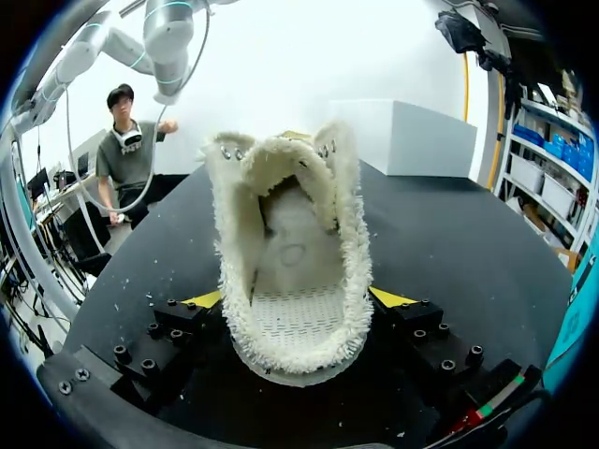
> depth of the tabletop @ x=449, y=234
In cm, please. Just the number.
18
> is point x=218, y=162 nearer to camera compared to point x=299, y=117
(yes/no)
Yes
> Depth order question: does point x=160, y=354 come after point x=148, y=308 going away from the camera? (yes/no)
No
> What's the range from the camera to point x=382, y=132 in cm? Just the number.
32
> the camera and point x=237, y=218 less than 5 centimeters apart? (yes/no)
No
> Quick one: depth of point x=224, y=249 in cm? Just the number.
9
> Distance between the tabletop @ x=449, y=234 and point x=237, y=218 please
In cm, please. Just the number.
22
